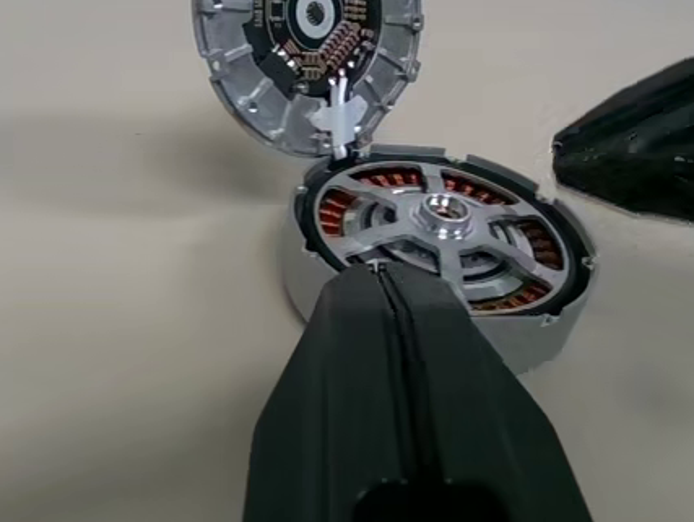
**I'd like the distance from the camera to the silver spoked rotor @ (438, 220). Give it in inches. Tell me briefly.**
Somewhere near 7.2 inches.

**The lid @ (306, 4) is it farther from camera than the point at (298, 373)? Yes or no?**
yes

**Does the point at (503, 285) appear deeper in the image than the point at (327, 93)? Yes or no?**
no

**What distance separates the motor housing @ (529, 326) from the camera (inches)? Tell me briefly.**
Close to 6.5 inches.

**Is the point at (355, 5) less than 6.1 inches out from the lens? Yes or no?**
no

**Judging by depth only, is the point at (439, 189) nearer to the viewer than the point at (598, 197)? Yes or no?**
no

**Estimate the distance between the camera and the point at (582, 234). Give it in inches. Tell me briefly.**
Close to 7.7 inches.

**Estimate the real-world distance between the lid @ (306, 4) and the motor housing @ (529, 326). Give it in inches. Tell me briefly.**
4.6 inches

